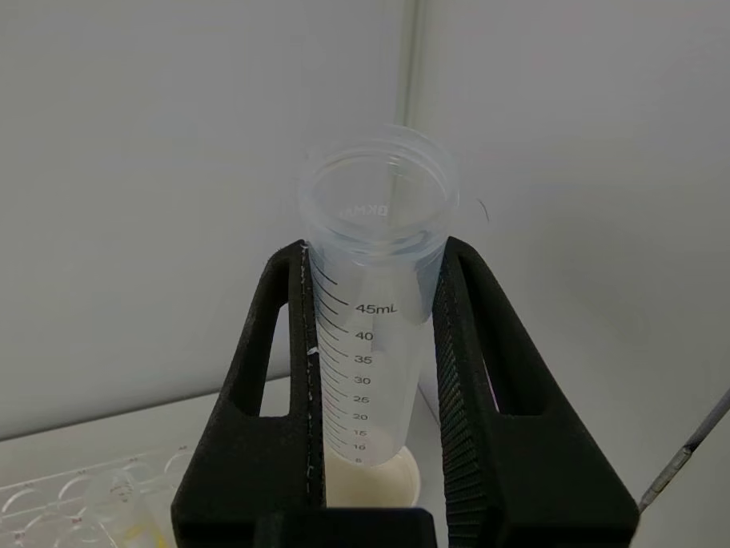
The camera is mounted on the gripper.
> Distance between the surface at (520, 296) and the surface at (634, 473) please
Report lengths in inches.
4.3 inches.
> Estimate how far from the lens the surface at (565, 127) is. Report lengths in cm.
25.2 centimetres.
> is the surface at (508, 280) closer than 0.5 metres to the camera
Yes.
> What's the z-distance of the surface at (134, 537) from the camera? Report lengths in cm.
33.6 centimetres.
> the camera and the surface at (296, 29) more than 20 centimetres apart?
Yes.
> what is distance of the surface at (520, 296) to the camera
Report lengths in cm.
31.7 centimetres.
